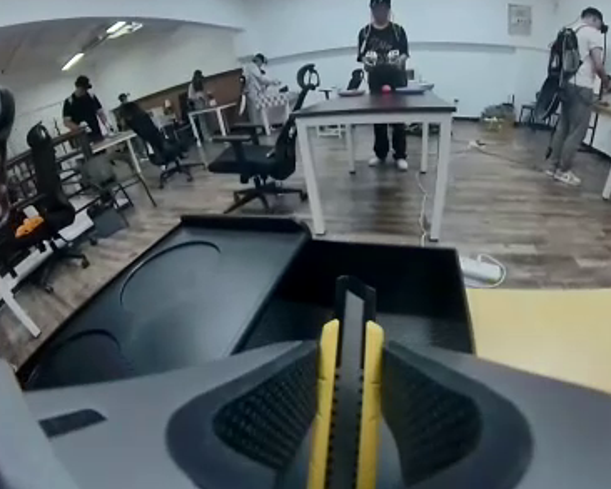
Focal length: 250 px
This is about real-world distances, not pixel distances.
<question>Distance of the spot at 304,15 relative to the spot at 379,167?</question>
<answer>3.59 meters</answer>
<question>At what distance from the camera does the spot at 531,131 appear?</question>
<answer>2.86 meters</answer>
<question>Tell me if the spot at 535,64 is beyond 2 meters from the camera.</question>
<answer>yes</answer>
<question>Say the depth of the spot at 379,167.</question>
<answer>2.38 meters</answer>
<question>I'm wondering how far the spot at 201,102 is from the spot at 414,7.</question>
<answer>4.47 meters</answer>
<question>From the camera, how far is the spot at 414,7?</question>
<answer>2.81 meters</answer>
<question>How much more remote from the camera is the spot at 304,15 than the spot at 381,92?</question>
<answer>1.79 meters</answer>
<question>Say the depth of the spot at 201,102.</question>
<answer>4.71 meters</answer>
